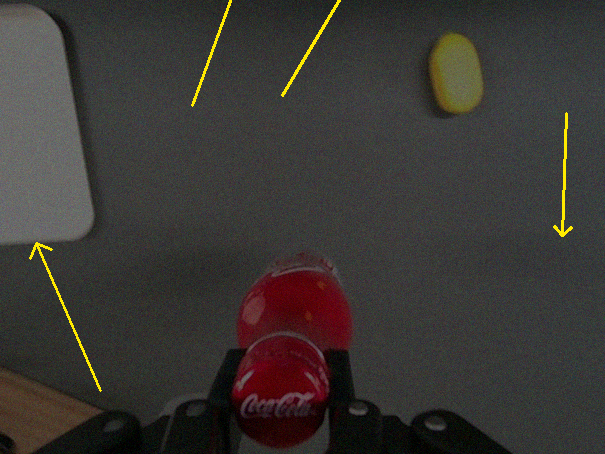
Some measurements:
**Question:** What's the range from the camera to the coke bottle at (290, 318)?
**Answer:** About 16.2 centimeters

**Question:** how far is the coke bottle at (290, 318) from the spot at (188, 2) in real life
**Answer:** About 44.4 centimeters

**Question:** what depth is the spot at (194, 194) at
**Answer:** About 53.7 centimeters

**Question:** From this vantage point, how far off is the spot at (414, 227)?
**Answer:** About 55.2 centimeters

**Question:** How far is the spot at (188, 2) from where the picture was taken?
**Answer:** About 48.5 centimeters

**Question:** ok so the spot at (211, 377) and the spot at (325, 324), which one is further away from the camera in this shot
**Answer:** The spot at (211, 377)

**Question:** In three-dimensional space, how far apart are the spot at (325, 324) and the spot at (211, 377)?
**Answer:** About 48.1 centimeters

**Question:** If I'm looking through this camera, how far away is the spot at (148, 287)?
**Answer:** About 56.6 centimeters

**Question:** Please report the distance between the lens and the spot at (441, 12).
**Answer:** About 49.0 centimeters

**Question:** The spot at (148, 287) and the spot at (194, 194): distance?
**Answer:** About 13.6 centimeters

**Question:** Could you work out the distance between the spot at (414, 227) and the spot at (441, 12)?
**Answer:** About 25.0 centimeters

